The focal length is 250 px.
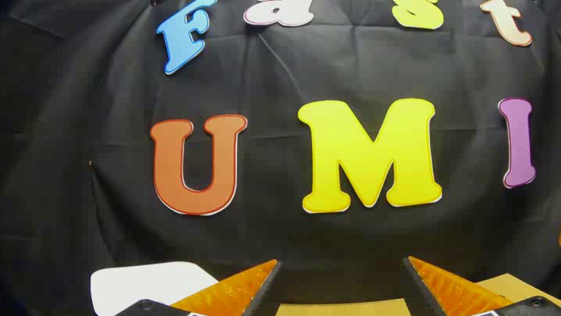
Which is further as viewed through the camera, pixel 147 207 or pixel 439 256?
pixel 147 207

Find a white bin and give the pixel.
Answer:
(146, 285)

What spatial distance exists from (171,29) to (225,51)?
12.08 inches

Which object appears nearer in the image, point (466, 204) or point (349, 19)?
point (466, 204)

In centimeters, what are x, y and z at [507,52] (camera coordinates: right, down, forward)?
(66.5, -39.0, 46.0)

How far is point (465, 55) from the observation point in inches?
20.72

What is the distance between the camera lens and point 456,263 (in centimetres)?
49.2

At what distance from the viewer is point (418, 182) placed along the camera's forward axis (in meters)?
0.530

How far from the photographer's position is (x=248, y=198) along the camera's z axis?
0.618 metres

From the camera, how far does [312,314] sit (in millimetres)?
564

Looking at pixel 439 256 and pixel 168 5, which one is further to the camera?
pixel 168 5

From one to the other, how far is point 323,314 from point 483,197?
0.573 metres

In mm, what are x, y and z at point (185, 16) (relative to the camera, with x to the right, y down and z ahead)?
(-389, -566, 732)

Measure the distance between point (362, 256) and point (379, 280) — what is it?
101mm

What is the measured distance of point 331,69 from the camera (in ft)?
1.996

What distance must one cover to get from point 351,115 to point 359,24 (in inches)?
13.30

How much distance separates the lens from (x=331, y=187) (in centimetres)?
57.4

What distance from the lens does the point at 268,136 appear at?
62.1 cm
